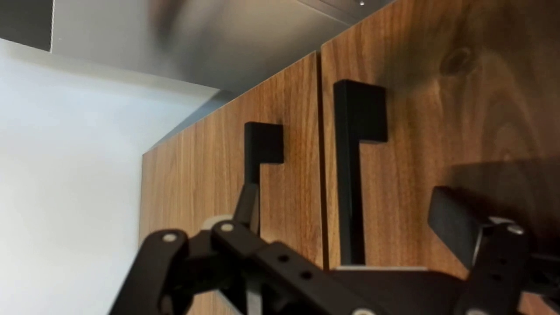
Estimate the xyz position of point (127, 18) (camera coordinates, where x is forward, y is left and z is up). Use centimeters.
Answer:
(47.6, 23.0, 20.8)

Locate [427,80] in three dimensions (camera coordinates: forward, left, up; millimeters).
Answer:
(170, -77, 41)

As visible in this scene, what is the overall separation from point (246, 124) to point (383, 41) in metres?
0.12

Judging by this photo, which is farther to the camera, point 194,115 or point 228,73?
point 194,115

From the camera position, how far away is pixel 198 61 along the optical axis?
62.8 centimetres

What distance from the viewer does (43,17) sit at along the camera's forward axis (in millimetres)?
468

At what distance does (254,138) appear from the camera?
10.24 inches

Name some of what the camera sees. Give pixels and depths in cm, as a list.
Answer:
- cabinet [290, 215]: 25.9 cm
- thick block [367, 112]: 18.1 cm

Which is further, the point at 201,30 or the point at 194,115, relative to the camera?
the point at 194,115

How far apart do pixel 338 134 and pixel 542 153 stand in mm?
87

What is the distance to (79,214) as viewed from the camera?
0.66 metres

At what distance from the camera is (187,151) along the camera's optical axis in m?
0.48

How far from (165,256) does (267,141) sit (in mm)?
175

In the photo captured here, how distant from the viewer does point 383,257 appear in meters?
0.18

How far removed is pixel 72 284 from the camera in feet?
2.12

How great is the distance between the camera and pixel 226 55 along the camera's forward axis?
0.60 m

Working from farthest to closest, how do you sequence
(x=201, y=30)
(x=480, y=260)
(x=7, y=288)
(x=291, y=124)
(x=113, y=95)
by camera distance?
(x=113, y=95) → (x=7, y=288) → (x=201, y=30) → (x=291, y=124) → (x=480, y=260)

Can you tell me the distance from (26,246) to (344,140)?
2.327ft
